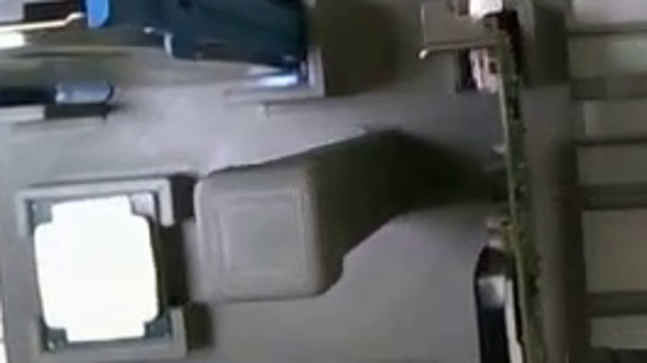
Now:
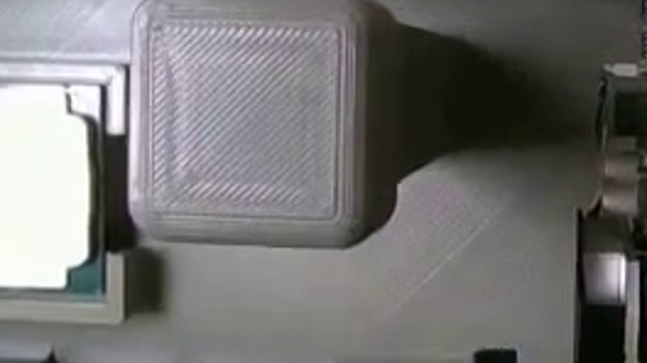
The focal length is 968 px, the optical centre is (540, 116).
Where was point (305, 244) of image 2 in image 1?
[295, 297]
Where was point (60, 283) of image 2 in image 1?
[140, 333]
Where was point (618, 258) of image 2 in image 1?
[501, 279]
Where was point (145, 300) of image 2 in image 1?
[200, 339]
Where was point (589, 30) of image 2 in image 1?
[490, 115]
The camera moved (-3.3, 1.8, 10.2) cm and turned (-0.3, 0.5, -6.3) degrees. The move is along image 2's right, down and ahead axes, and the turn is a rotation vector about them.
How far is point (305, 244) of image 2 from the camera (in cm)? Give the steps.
In image 1: (295, 297)
Lens distortion: small
Without the rotation = (295, 297) rotated by (0.3, -0.5, 6.3) degrees = (268, 264)
Shift in x = 268 − 305 = -37 px
Pixels from centre = 268 − 540 = -272 px
Depth = (focal length × move right − pixels from centre × move ahead) / shift = (968 × (-3.3) − (-272) × 10.2) / (-37) = (-3194.4 − (-2774.4)) / (-37) = -420 / (-37) = 11.4 cm
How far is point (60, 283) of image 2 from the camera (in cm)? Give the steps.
In image 1: (140, 333)
Lens distortion: small
Without the rotation = (140, 333) rotated by (0.3, -0.5, 6.3) degrees = (109, 283)
Shift in x = 109 − 60 = 49 px
Pixels from centre = 109 − 540 = -431 px
Depth = (focal length × move right − pixels from centre × move ahead) / shift = (968 × (-3.3) − (-431) × 10.2) / 49 = (-3194.4 − (-4396.2)) / 49 = 1201.8 / 49 = 24.5 cm
